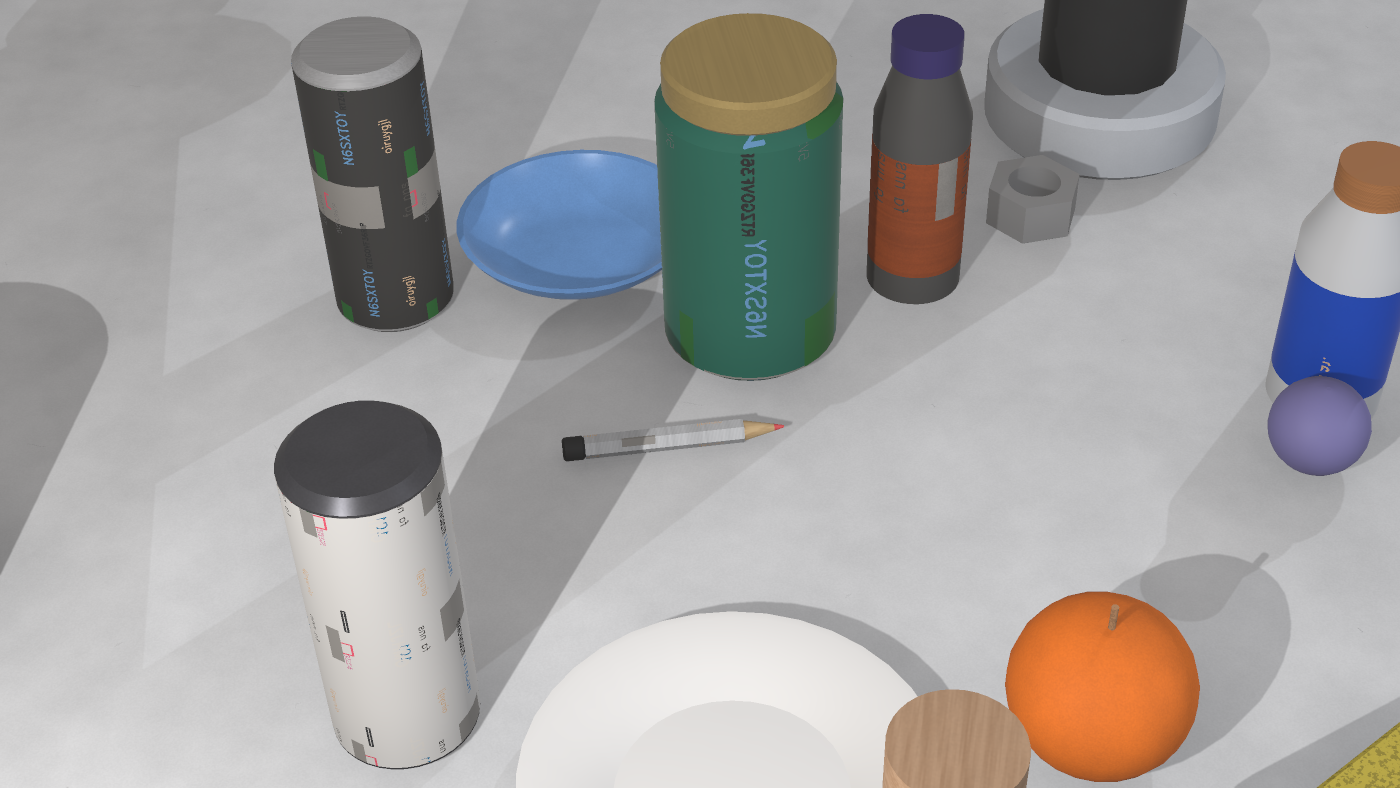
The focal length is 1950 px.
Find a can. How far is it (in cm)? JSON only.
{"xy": [375, 171], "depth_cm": 80.8}
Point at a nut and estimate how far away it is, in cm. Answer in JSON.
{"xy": [1032, 199], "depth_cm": 89.9}
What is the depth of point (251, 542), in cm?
77.5
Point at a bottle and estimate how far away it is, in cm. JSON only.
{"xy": [1345, 280], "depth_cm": 76.0}
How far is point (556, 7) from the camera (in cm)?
107.5
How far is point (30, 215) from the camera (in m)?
0.942
